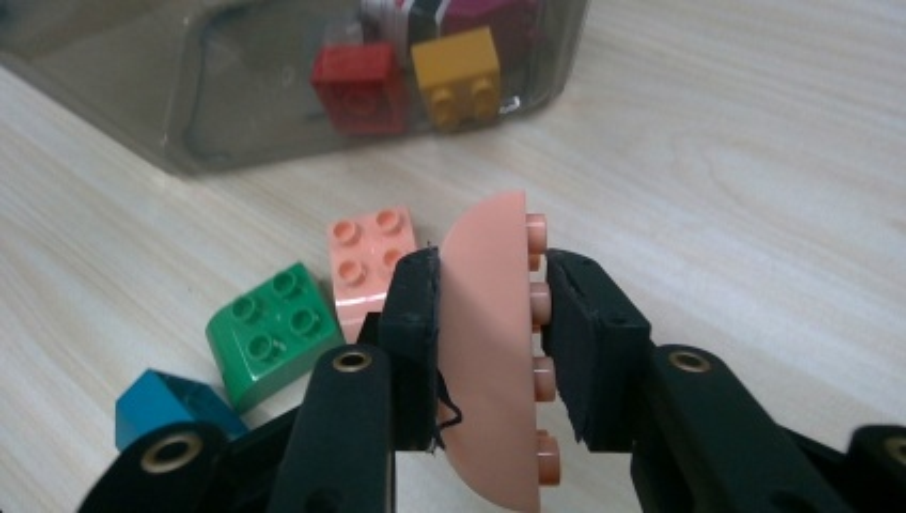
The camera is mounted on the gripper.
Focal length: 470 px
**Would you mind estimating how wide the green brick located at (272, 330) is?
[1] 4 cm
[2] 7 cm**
[1]

